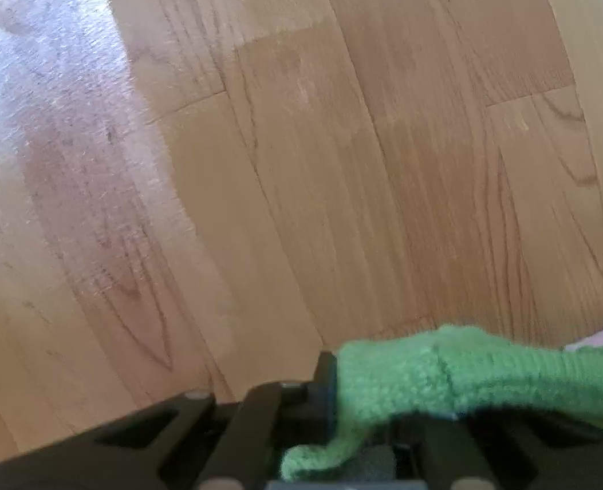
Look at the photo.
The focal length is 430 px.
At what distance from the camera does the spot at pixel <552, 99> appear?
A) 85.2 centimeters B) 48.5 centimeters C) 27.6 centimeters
C)

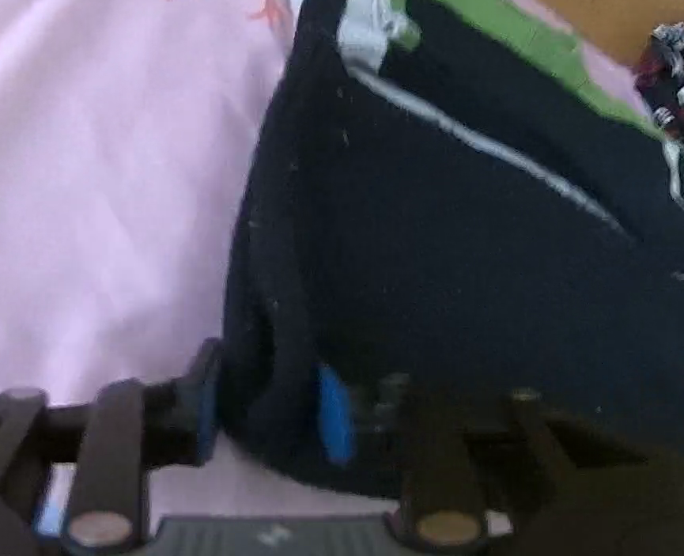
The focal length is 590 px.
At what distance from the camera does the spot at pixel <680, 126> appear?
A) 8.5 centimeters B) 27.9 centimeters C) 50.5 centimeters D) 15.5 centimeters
C)

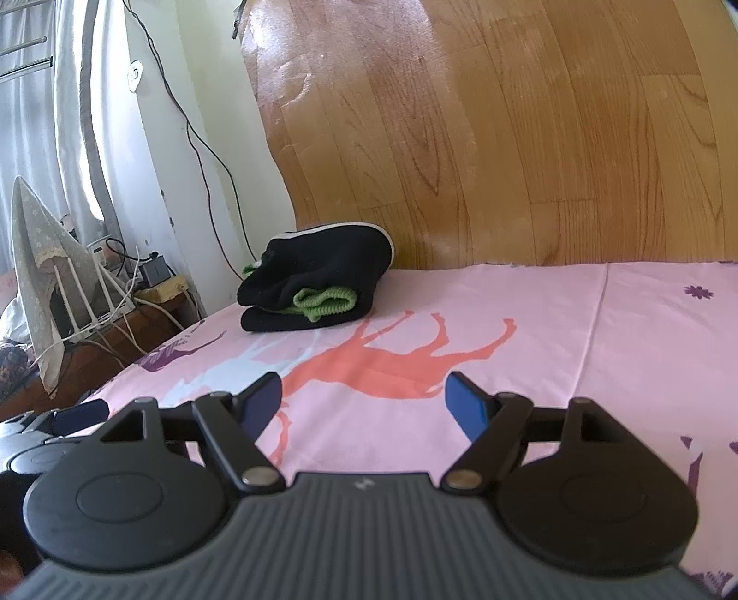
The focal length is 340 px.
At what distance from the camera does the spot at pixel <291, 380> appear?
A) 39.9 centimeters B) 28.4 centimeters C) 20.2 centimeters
B)

